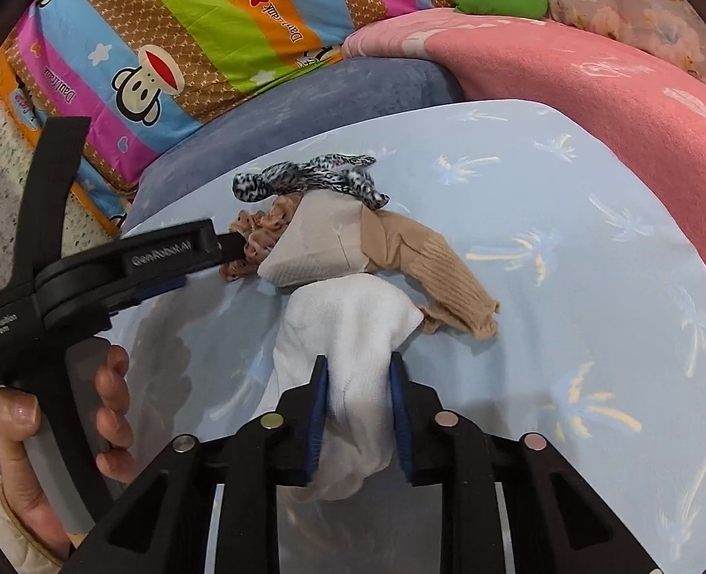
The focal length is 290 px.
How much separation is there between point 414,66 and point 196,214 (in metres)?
0.482

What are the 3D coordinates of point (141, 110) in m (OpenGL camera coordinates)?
(-0.544, 0.456, -0.503)

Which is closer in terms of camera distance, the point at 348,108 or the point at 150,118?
the point at 348,108

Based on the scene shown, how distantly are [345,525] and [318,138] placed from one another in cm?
33.5

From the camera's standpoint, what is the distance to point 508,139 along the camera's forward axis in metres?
0.200

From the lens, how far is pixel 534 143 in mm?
190

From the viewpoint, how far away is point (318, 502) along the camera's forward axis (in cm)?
9.9

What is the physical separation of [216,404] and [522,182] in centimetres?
23.7

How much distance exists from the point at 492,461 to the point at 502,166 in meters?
0.193

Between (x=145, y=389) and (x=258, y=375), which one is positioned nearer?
(x=258, y=375)

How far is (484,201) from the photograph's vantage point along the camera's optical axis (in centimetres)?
16.6

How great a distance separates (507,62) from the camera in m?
0.287

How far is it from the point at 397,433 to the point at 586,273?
124 millimetres

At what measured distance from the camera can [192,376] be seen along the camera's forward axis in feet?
0.521

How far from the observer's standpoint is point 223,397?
0.144 m

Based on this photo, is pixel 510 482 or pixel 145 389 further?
pixel 145 389

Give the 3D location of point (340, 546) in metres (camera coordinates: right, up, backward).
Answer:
(-0.006, -0.105, -0.085)

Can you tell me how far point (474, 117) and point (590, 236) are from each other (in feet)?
0.567

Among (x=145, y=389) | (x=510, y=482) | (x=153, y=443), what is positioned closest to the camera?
(x=510, y=482)

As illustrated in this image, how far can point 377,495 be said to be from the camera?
9.5 centimetres

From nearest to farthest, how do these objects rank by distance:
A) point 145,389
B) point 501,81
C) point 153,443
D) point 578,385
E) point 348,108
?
point 578,385
point 153,443
point 145,389
point 501,81
point 348,108

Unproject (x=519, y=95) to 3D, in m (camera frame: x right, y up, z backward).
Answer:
(0.239, 0.281, -0.310)

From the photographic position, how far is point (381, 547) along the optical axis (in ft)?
0.264
